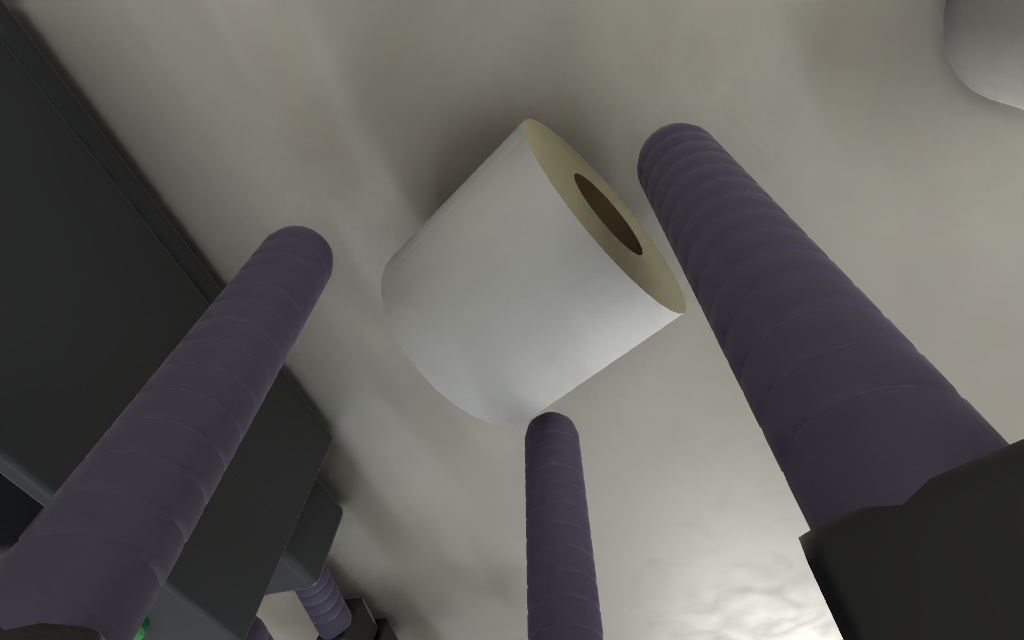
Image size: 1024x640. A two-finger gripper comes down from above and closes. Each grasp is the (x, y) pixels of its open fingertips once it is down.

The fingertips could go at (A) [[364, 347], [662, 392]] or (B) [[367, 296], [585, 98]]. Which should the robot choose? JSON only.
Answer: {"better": "B", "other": "slips"}

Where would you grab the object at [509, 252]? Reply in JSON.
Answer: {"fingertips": [[359, 234], [706, 281]]}

